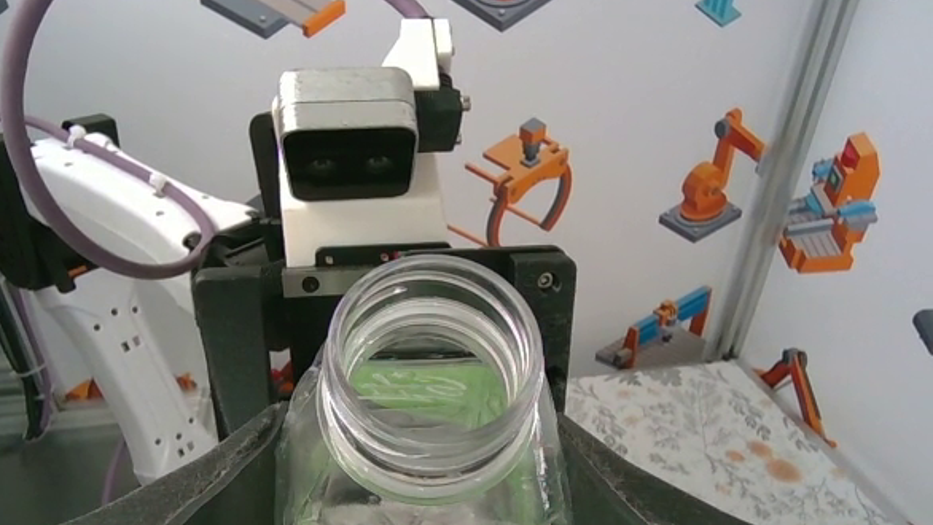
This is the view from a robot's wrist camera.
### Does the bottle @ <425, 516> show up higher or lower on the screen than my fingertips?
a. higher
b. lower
b

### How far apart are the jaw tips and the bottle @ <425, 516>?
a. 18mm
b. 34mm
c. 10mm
b

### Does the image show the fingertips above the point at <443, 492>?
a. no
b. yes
b

